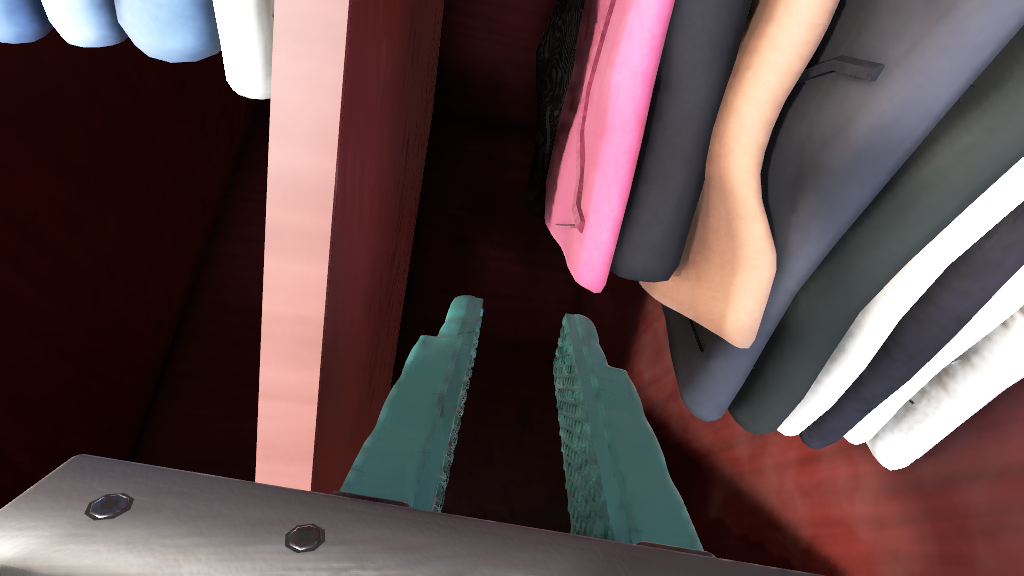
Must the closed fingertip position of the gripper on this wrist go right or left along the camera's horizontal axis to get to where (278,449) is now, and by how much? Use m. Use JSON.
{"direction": "left", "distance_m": 0.080}

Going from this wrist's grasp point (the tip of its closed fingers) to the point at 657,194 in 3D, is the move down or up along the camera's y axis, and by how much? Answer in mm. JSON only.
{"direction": "up", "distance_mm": 53}

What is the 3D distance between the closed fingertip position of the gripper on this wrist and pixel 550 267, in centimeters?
82.7

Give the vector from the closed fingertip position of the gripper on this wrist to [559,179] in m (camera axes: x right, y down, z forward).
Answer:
(0.023, -0.077, 0.087)

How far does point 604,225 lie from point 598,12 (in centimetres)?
14.2

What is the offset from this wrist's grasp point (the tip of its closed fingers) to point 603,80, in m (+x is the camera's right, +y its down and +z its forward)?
(0.033, -0.099, 0.002)

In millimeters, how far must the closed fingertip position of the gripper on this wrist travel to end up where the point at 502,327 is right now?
747

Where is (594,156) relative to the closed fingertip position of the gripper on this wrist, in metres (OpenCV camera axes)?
(0.030, -0.070, 0.006)

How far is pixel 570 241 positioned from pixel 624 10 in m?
0.093

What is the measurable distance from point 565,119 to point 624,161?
0.161 m

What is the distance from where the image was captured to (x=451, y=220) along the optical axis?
40.55 inches

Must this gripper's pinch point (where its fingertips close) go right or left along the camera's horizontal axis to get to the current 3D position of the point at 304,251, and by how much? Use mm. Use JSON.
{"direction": "left", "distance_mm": 64}

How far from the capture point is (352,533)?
6.9cm

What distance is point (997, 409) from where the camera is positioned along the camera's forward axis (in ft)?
0.887

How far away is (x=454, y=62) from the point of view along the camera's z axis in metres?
1.023

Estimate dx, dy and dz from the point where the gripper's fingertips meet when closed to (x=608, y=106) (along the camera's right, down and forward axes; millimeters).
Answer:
(32, -83, -14)

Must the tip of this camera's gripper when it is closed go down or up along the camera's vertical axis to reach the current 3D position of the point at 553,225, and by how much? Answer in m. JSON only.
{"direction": "up", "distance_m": 0.053}

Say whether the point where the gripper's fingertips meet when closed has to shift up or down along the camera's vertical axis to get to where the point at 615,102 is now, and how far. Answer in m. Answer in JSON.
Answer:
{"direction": "up", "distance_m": 0.083}

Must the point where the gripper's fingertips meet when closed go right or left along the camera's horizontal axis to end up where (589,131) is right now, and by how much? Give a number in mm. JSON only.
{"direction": "right", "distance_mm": 31}

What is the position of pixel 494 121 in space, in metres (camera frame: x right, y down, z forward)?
(-0.038, -0.357, 1.154)
